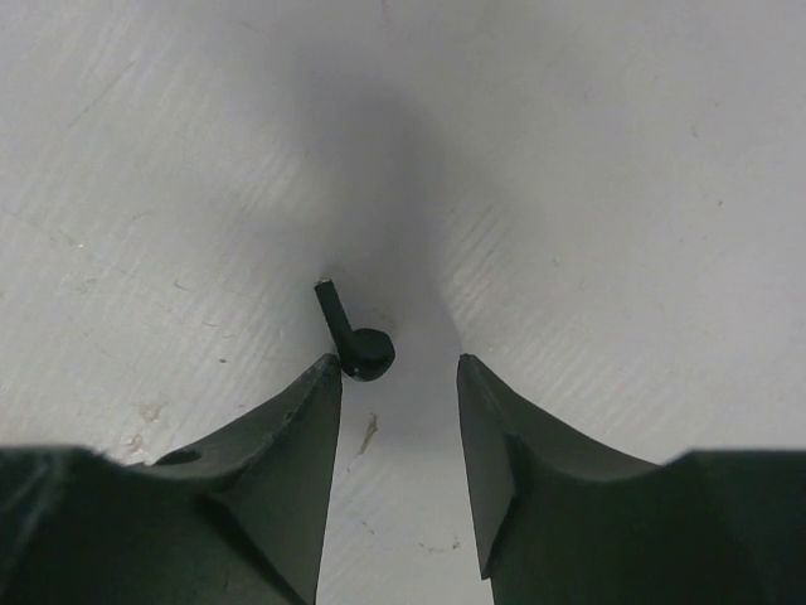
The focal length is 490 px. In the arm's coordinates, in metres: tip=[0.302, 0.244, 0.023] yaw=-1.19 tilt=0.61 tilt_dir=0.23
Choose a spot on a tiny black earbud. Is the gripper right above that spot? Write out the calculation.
Tiny black earbud: at (365, 349)
Where the gripper would land: (398, 357)
Offset right in the picture ≈ -0.011 m
Offset up in the picture ≈ 0.005 m
Picture right, in the arm's axes = (cos(yaw), sin(yaw)) = (cos(-1.19), sin(-1.19)) = (0.372, -0.928)
Picture up, in the arm's axes = (-sin(yaw), cos(yaw)) = (0.928, 0.372)
Move = offset right × picture right + offset up × picture up = -0.011 × (0.372, -0.928) + 0.005 × (0.928, 0.372) = (0.001, 0.012) m
New position = tip + move = (0.302, 0.244) + (0.001, 0.012) = (0.303, 0.256) m
Length of the move = √(0.001² + 0.012²) = 0.012 m
Lined up (within 0.02 m)? 0.012 < 0.02, so yes
